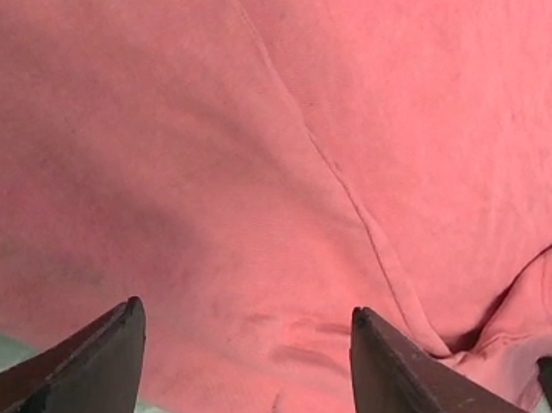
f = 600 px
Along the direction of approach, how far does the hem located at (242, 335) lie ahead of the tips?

50 millimeters

